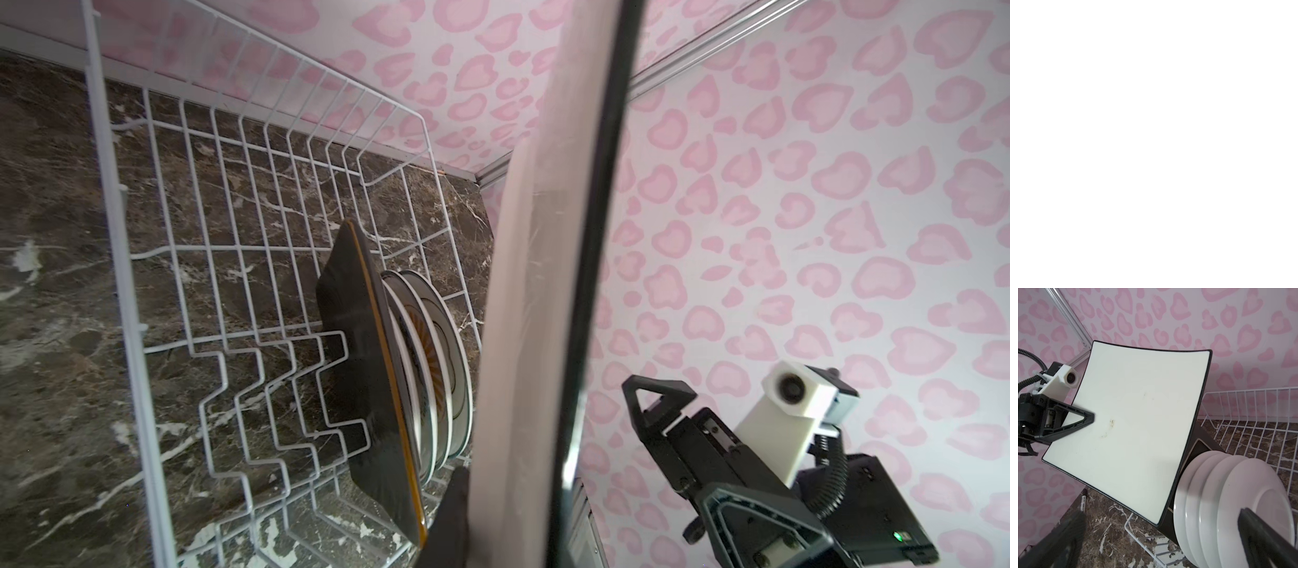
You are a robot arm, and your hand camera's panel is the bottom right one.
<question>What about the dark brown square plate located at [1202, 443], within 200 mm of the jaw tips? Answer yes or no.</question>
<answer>no</answer>
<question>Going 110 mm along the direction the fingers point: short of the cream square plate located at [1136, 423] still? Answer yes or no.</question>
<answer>yes</answer>
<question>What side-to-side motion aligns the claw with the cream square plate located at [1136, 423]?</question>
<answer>left: 3.2 cm</answer>
